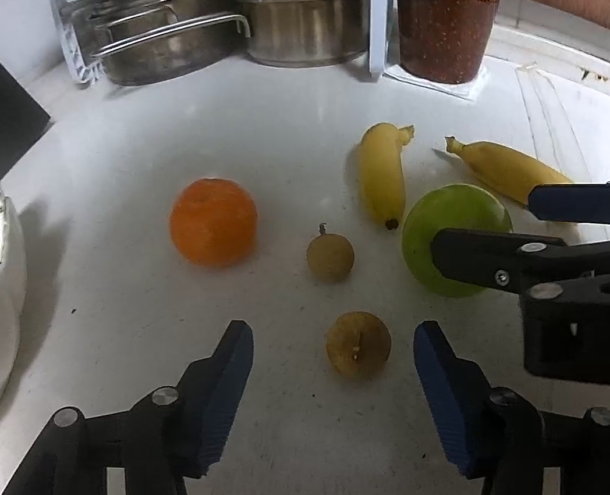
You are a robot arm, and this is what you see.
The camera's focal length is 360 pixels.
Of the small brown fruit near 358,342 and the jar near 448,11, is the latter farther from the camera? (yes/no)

yes

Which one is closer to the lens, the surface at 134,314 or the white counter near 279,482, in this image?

white counter near 279,482

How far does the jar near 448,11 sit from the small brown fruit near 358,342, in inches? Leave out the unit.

11.5

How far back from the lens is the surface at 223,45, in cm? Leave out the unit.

37.2

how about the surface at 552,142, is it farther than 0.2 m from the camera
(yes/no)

yes

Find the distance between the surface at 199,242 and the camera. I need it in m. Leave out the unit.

0.164

